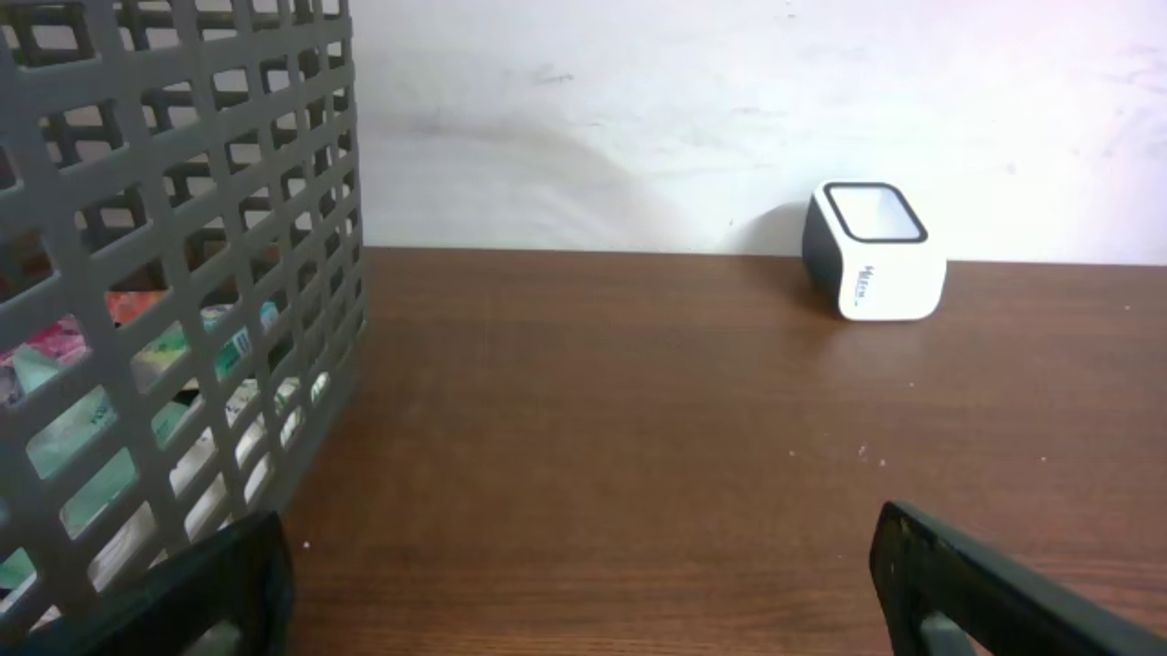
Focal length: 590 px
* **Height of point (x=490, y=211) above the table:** 3.9 centimetres.
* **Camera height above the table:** 25.0 centimetres.
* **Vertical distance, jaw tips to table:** 17.2 centimetres.
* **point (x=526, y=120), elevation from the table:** 13.1 centimetres.
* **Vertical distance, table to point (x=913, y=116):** 14.5 centimetres.
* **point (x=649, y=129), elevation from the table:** 12.5 centimetres.
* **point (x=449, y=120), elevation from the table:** 12.9 centimetres.
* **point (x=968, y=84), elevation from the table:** 17.5 centimetres.
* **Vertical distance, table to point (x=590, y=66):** 18.1 centimetres.
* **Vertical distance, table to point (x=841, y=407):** 0.0 centimetres.
